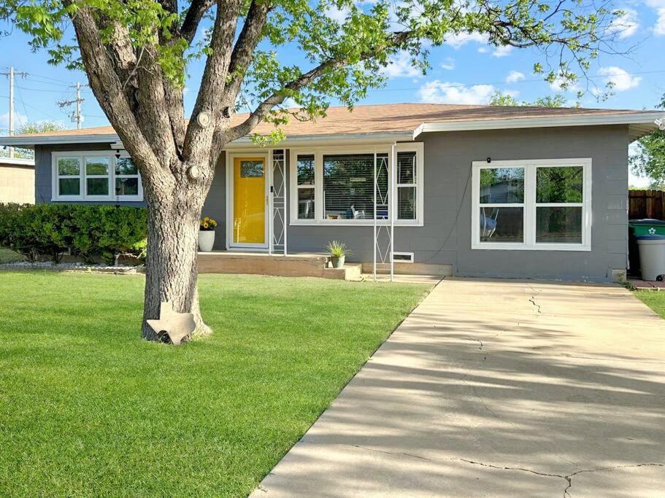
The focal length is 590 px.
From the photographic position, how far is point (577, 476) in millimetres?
3027

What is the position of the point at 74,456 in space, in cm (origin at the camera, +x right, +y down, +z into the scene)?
(-136, 109, 310)

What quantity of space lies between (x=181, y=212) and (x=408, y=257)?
6.90 m

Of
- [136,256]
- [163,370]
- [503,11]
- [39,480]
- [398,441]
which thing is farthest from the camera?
[136,256]

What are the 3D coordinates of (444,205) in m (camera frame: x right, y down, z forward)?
(2.20, -0.84, 11.58)

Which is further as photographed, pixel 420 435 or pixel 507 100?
pixel 507 100

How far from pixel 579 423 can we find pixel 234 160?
10.4 meters

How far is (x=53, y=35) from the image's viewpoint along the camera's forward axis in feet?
14.0

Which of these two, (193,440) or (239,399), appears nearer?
(193,440)

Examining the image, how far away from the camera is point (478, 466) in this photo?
3.14 m

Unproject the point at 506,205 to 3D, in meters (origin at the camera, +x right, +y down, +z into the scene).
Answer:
(3.30, -0.82, 11.20)

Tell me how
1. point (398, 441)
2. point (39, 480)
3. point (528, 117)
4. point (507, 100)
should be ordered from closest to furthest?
point (39, 480)
point (398, 441)
point (528, 117)
point (507, 100)

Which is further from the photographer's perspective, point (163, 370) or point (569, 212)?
point (569, 212)

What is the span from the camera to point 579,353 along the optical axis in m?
5.58

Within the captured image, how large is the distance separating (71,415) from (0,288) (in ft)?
21.2

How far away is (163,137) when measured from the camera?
5.56 metres

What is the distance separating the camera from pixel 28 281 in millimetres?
10102

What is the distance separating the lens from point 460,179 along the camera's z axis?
11.4 m

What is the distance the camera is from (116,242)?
12.0 metres

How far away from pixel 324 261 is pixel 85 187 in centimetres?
673

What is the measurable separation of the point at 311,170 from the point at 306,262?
2.20 m

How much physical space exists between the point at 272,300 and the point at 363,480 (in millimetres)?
5460

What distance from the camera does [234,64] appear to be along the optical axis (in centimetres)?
609
